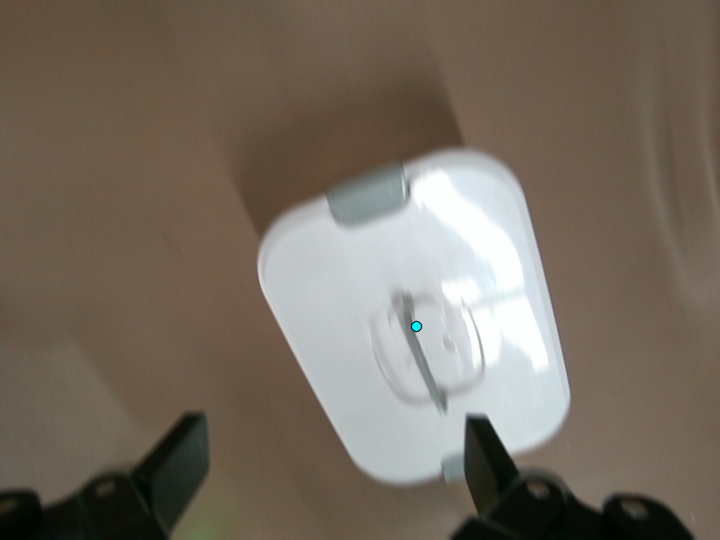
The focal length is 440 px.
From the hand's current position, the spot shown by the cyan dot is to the right.
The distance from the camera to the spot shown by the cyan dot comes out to 399 mm.
